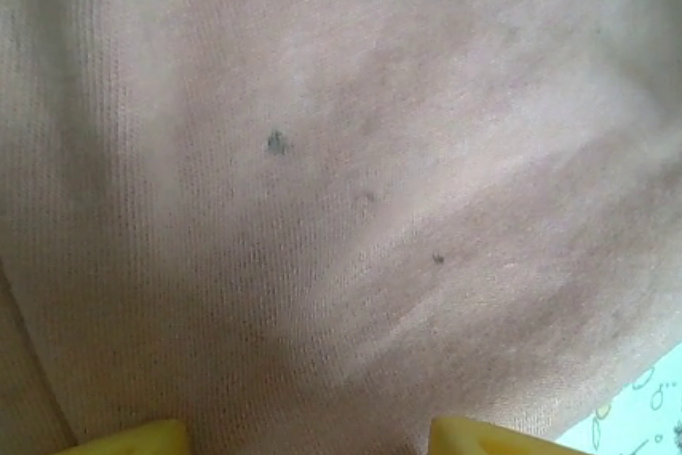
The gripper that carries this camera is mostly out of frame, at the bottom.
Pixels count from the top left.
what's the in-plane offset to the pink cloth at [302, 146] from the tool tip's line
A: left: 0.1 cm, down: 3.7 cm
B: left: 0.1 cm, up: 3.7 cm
B
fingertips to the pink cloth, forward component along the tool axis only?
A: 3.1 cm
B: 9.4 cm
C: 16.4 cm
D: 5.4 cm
A
